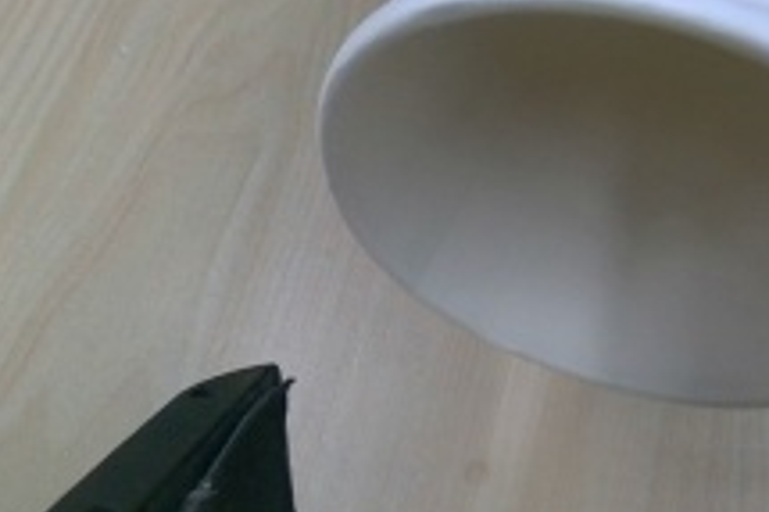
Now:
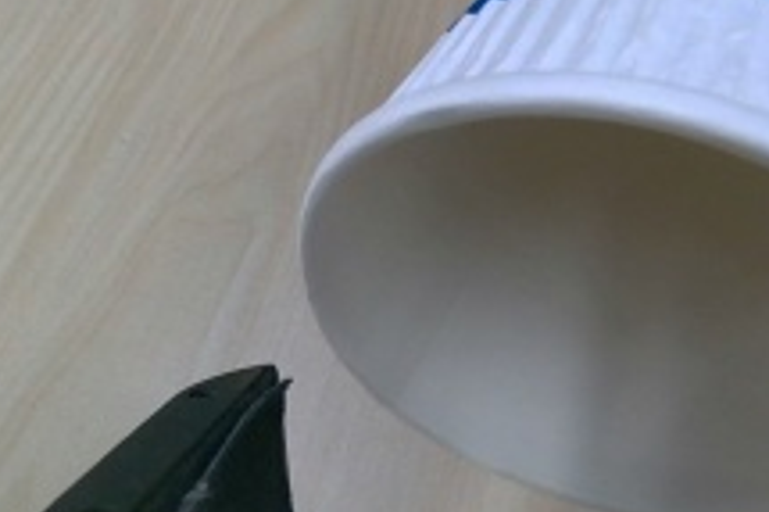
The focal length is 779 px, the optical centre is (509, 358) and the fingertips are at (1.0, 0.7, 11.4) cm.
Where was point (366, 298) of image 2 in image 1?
[386, 191]
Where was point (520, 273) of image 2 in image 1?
[533, 170]
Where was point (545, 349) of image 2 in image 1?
[562, 244]
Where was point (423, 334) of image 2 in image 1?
[442, 228]
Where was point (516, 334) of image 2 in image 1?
[529, 236]
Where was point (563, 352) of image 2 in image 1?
[577, 255]
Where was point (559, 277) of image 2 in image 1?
[574, 176]
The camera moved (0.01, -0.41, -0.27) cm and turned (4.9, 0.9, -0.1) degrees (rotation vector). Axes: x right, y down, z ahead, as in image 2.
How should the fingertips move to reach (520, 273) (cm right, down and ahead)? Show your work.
In image 1: (533, 170)
Lens distortion: small
Without the rotation = (533, 170) rotated by (-4.9, -0.9, 0.1) degrees = (521, 239)
Disparity in y = 239 − 273 = -34 px
Pixels from centre = 239 − 358 = -119 px
Depth = (focal length × move down − pixels from centre × move ahead) ÷ disparity = (779 × (-0.41) − (-119) × (-0.27)) ÷ (-34) = (-319.39 − 32.13) ÷ (-34) = -351.52 ÷ (-34) = 10.3 cm
Right of the camera = (x − centre x) × depth ÷ focal length = (520 − 509) × 10.3 ÷ 779 = 0.1 cm
Down from the camera = (y − centre y) × depth ÷ focal length = (273 − 358) × 10.3 ÷ 779 = -1.1 cm
From the fingertips = (right, down, depth) − fingertips = (0.1, -1.1, 10.3) − (1.0, 0.7, 11.4) = (-0.9, -1.8, -1.1) cm
If I closed now, would that point be between the fingertips? no
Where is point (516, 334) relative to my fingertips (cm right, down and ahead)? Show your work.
In image 1: (529, 236)
Lens distortion: small
Without the rotation = (529, 236) rotated by (-4.9, -0.9, 0.1) degrees = (517, 304)
Disparity in y = 304 − 334 = -30 px
Pixels from centre = 304 − 358 = -54 px
Depth = (focal length × move down − pixels from centre × move ahead) ÷ disparity = (779 × (-0.41) − (-54) × (-0.27)) ÷ (-30) = (-319.39 − 14.58) ÷ (-30) = -333.97 ÷ (-30) = 11.1 cm
Right of the camera = (x − centre x) × depth ÷ focal length = (516 − 509) × 11.1 ÷ 779 = 0.1 cm
Down from the camera = (y − centre y) × depth ÷ focal length = (334 − 358) × 11.1 ÷ 779 = -0.3 cm
From the fingertips = (right, down, depth) − fingertips = (0.1, -0.3, 11.1) − (1.0, 0.7, 11.4) = (-0.9, -1.0, -0.3) cm
If I closed now, would that point be between the fingertips? maybe
